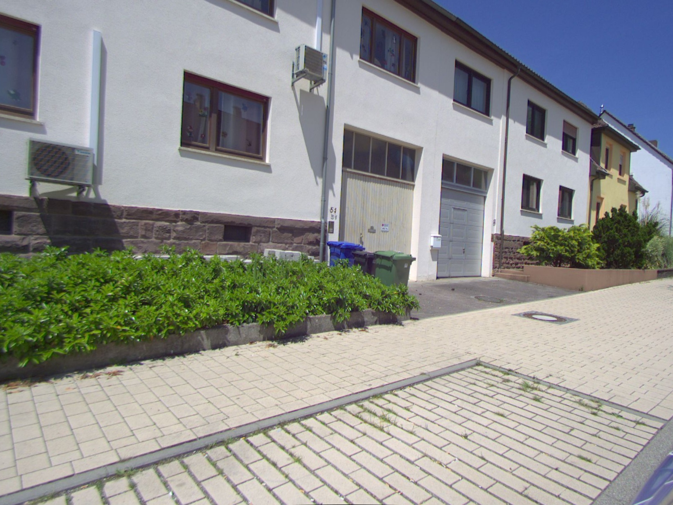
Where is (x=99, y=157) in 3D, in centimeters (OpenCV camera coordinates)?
(-371, -143, 665)

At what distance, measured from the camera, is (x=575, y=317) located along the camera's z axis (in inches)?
314

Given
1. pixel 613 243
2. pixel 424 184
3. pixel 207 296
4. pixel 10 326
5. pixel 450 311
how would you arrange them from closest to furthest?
pixel 10 326 < pixel 207 296 < pixel 450 311 < pixel 424 184 < pixel 613 243

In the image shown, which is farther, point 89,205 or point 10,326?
point 89,205

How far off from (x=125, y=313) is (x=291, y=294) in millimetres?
2143

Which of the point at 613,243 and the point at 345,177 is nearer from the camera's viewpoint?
the point at 345,177

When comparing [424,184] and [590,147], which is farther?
[590,147]

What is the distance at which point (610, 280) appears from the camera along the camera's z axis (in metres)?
13.6

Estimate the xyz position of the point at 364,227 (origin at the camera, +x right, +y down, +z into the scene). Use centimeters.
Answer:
(72, -61, 1077)

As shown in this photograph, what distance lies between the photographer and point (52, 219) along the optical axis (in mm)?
6251

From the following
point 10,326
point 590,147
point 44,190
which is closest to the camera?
point 10,326

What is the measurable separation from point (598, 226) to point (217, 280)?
1616cm

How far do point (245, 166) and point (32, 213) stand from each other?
351cm

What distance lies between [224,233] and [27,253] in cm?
298

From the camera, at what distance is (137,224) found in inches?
275

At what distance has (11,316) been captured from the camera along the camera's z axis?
4.06 m

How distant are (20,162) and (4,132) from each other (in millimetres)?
420

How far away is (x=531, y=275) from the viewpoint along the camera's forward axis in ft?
44.9

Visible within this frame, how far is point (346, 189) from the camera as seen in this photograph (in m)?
10.3

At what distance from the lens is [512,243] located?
1499 cm

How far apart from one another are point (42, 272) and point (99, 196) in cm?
253

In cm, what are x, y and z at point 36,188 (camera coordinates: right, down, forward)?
(-436, -90, 618)

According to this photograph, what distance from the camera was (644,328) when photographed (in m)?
7.26
